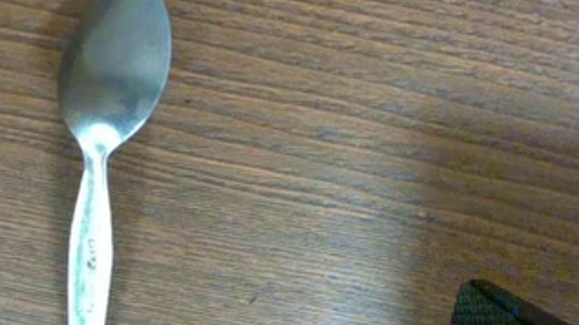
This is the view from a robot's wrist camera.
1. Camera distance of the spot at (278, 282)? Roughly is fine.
About 0.17 m from the camera.
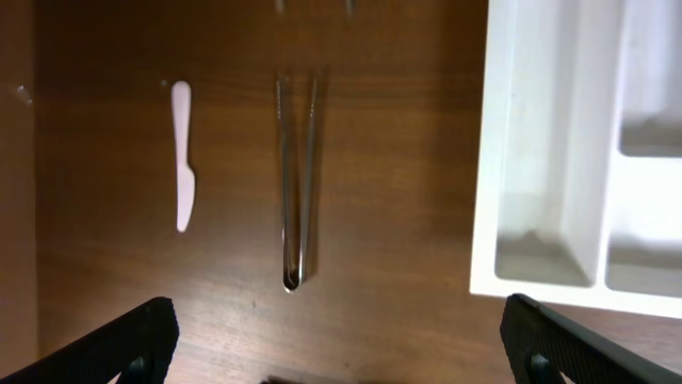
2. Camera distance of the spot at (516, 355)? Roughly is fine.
About 0.09 m from the camera.
